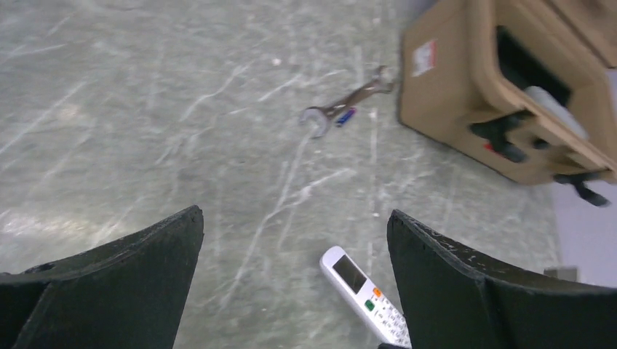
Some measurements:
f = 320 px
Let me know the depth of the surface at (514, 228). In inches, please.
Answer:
approx. 25.9 in
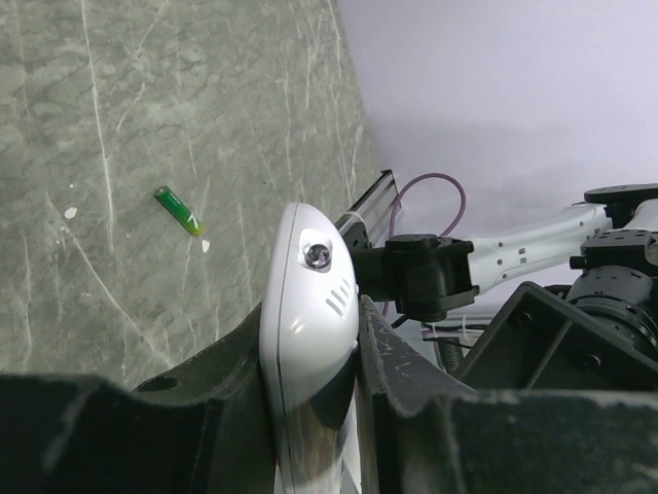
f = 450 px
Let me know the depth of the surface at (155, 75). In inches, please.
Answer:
approx. 12.5 in
